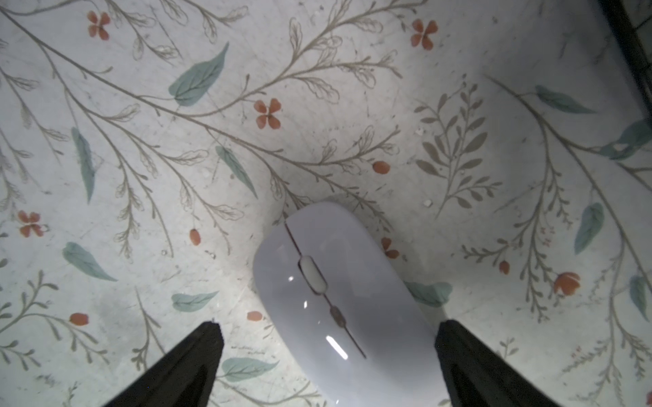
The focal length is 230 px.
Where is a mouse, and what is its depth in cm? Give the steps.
Location: (356, 332)
Edge pixels: (292, 355), (404, 284)
Apparent size = √((404 - 292)² + (355 - 284)²) = 133 px
Actual size ≈ 5.6 cm
Depth = focal length · actual size / apparent size = 230 · 5.6 / 133 = 9.7 cm
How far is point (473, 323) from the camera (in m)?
0.115
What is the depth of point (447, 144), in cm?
10.4
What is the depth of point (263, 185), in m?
0.111
